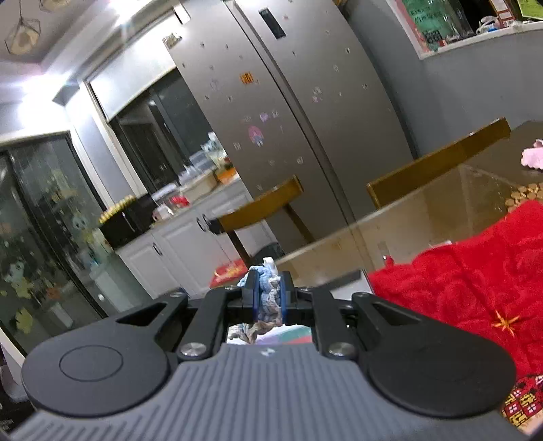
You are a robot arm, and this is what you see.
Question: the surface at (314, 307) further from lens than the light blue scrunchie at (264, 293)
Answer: no

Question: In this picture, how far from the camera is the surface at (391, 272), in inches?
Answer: ~11.7 in

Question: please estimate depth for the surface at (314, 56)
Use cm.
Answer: ~111.0 cm

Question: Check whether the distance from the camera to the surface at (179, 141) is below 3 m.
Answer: yes

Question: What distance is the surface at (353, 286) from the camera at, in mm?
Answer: ~290 mm

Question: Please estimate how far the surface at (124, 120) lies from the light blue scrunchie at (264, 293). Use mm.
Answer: ~2565 mm

